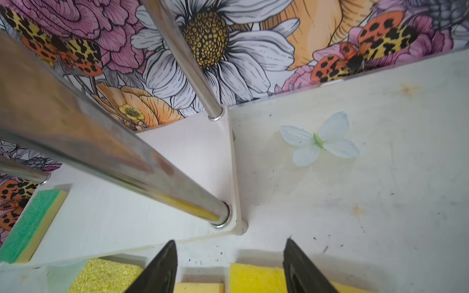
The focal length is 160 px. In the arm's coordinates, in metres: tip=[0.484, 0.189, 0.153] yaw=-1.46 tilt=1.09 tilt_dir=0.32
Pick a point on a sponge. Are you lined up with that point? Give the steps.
Sponge: pixel (36, 222)
Going straight down, the gripper lands at: (271, 261)
Gap right in the picture ≈ -0.394 m
Gap up in the picture ≈ 0.061 m
Picture right, in the arm's axes = (cos(yaw), sin(yaw)) = (cos(-1.46), sin(-1.46)) = (0.111, -0.994)
Picture up, in the arm's axes = (-sin(yaw), cos(yaw)) = (0.994, 0.111)
Move = gap right × picture right + gap up × picture up = -0.394 × (0.111, -0.994) + 0.061 × (0.994, 0.111) = (0.017, 0.398) m
New position = tip + move = (0.484, 0.189) + (0.017, 0.398) = (0.501, 0.587) m
Distance to move = √(0.017² + 0.398²) = 0.398 m
Lined up (within 0.02 m)? 0.398 ≥ 0.02, so no
